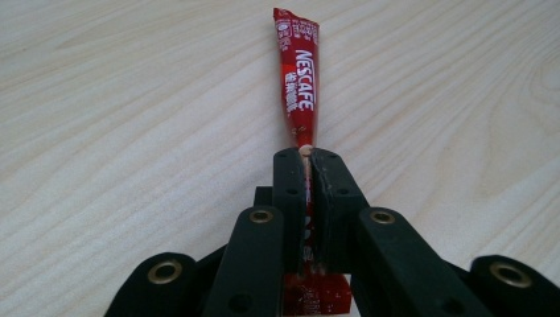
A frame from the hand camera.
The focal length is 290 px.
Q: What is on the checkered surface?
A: The surface isn't checkered; it has a pale wood-grain pattern, with a red Nescafe stick sachet on it.
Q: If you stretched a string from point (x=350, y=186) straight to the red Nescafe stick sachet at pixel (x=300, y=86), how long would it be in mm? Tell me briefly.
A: It's about 56 mm.
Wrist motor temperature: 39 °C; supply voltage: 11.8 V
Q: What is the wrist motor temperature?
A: The wrist motor temperature is 39 °C.
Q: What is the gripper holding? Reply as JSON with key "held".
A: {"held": "red Nescafe stick sachet"}
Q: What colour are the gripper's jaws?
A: The gripper's jaws are black.
